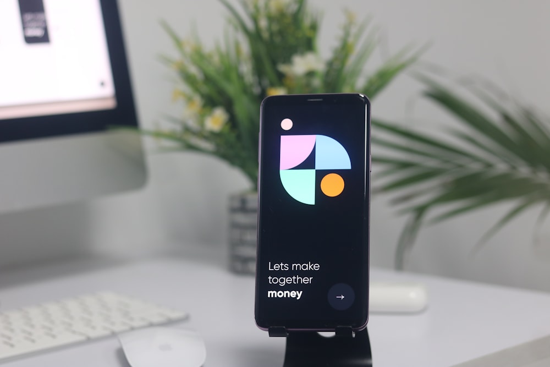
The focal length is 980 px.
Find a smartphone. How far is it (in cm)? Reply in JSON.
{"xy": [312, 212], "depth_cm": 74.4}
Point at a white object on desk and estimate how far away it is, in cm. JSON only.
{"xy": [397, 297], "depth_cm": 87.1}
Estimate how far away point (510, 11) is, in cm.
115.2
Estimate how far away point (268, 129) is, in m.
0.759
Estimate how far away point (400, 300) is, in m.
0.870
